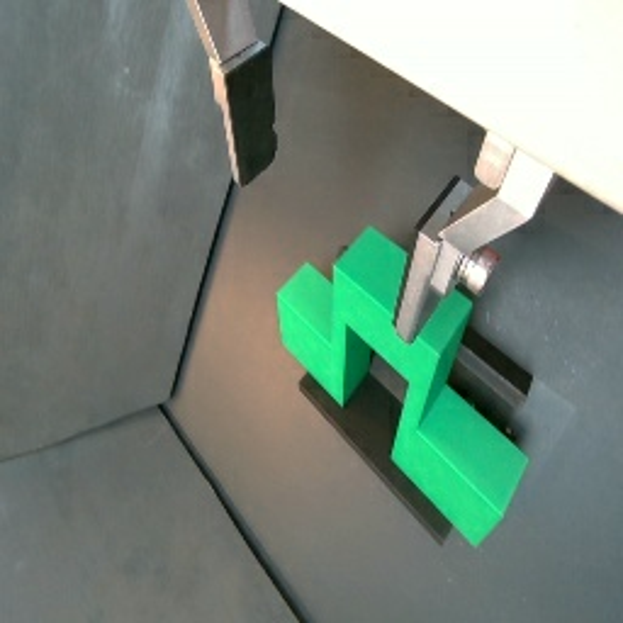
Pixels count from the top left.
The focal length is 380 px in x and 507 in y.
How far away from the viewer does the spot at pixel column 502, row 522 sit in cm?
23.7 centimeters
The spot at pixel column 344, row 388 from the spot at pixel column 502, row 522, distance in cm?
11.7 centimeters
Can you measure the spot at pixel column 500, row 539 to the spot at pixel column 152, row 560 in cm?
29.9 centimeters
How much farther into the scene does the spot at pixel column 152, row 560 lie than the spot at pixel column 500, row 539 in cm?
11.5 centimeters
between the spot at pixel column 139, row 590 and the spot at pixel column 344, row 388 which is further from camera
The spot at pixel column 139, row 590
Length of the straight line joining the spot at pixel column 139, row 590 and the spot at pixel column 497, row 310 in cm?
34.9 centimeters
